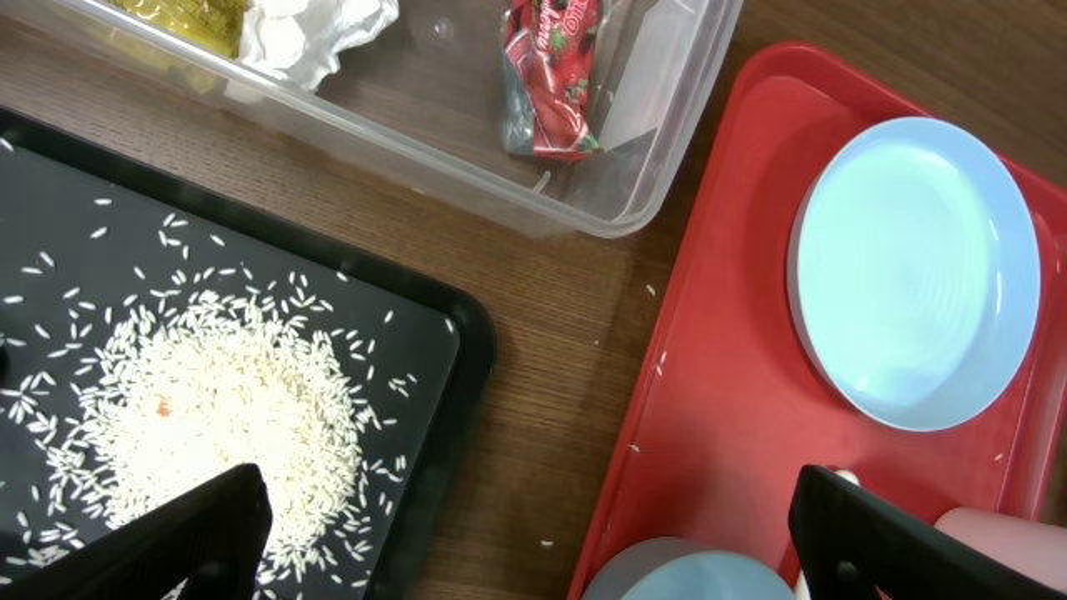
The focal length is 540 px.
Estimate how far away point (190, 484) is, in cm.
22.9
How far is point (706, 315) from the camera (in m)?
0.30
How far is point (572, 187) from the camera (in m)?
0.28
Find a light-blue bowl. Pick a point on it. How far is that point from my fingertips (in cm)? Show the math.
Where the fingertips would meet: at (528, 493), depth: about 9.5 cm
Light-blue bowl: at (912, 249), depth: about 33.6 cm
Forward = object depth - fingertip depth = 33.6 - 9.5 = 24.1 cm
Right of the fingertips: about 23.9 cm
Down from the fingertips: about -6.7 cm
Total distance = sqrt(forward^2 + right^2 + down^2) = sqrt(24.1^2 + 23.9^2 + (-6.7)^2) = 34.6 cm
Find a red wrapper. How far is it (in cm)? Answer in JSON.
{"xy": [551, 25], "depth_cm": 24.8}
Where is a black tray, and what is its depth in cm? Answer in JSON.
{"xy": [60, 174], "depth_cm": 21.9}
